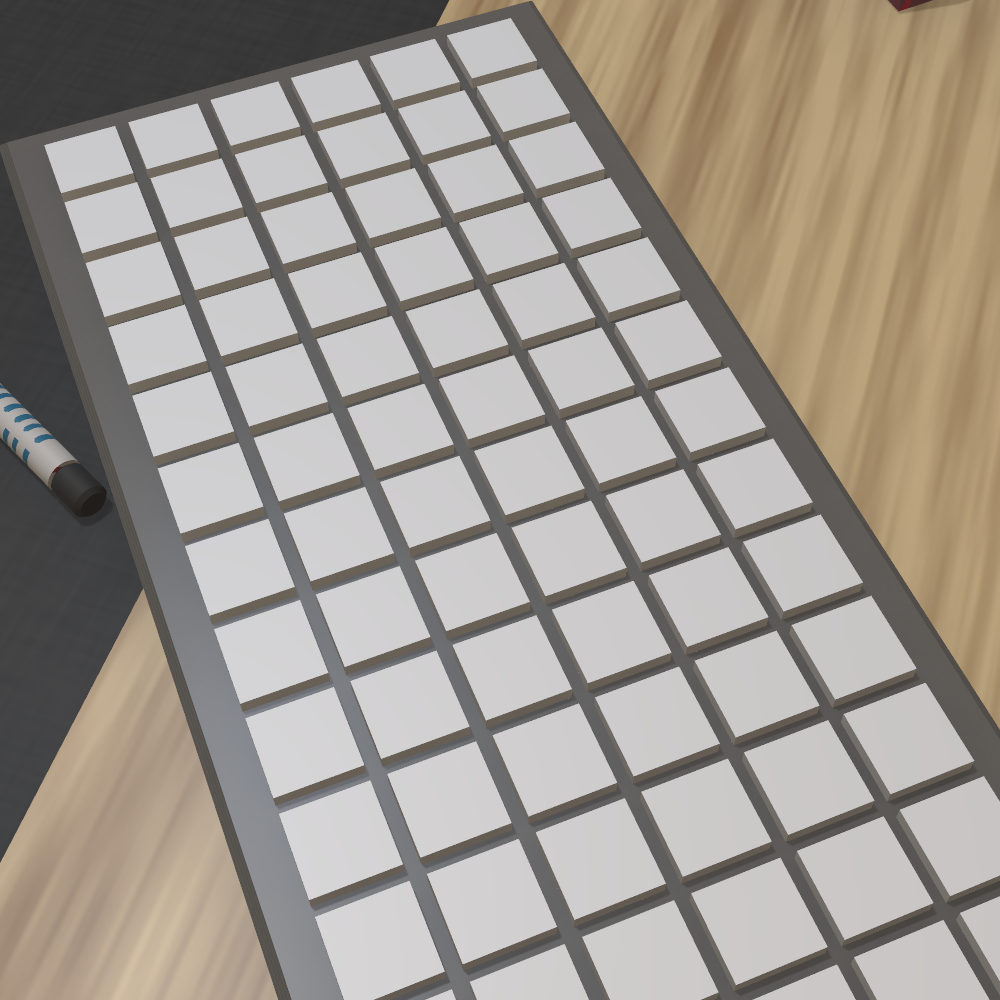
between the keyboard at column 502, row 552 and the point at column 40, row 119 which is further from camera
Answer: point at column 40, row 119
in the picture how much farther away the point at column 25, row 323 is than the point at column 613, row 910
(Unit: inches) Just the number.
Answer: 3.7
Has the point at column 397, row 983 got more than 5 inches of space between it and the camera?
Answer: yes
